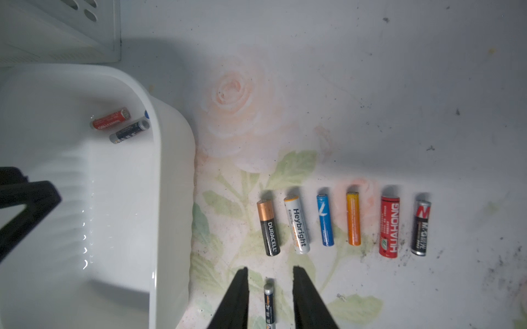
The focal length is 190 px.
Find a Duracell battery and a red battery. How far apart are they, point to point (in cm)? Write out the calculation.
Duracell battery: at (266, 213), depth ≈ 16.9 cm
Red battery: at (388, 243), depth ≈ 15.4 cm
Difference in the image plane ≈ 10.3 cm
Depth difference = 16.9 - 15.4 = 1.5 cm
Straight-line distance = √(difference in the image plane² + depth difference²) = √(10.3² + 1.5²) = 10.4 cm
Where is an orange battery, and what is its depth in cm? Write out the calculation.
Location: (352, 195)
Opposite edges: (352, 191), (354, 245)
Apparent size = √((354 - 352)² + (245 - 191)²) = 54 px
Actual size ≈ 4.4 cm
Depth = focal length × actual size / apparent size = 190 × 4.4 / 54 = 15.5 cm
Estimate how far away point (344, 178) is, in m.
0.167
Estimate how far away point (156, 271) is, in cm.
13.0
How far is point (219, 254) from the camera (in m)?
0.193
